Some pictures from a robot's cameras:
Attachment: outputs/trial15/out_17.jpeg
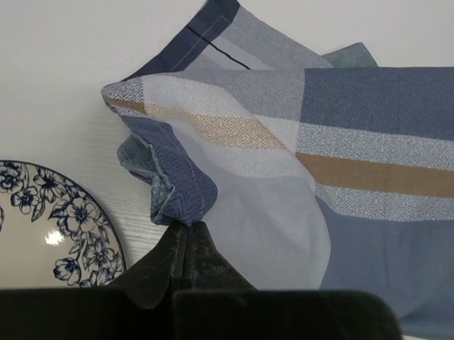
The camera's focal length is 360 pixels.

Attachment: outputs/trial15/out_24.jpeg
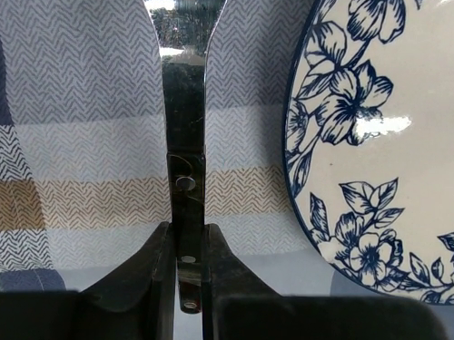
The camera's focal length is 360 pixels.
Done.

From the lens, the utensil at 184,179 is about 12cm away.
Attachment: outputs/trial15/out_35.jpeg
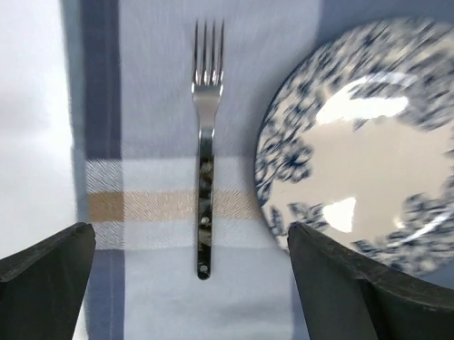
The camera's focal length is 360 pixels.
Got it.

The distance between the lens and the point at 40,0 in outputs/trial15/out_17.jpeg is 35cm.
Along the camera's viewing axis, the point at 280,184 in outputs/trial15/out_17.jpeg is 31cm out.
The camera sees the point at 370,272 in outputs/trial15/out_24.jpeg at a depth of 18cm.
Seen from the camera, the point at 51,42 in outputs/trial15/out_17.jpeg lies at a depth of 34cm.
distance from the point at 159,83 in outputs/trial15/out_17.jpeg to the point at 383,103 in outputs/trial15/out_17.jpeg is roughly 21cm
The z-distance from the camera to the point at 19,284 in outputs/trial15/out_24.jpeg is 18cm.
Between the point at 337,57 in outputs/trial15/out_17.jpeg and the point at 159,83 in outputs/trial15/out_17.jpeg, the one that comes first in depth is the point at 159,83 in outputs/trial15/out_17.jpeg.
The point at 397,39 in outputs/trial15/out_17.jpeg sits 39cm from the camera.
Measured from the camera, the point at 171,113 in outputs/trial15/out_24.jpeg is 10cm away.
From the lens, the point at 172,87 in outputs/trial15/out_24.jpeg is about 10cm away.
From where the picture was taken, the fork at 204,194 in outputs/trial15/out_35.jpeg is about 30cm away.
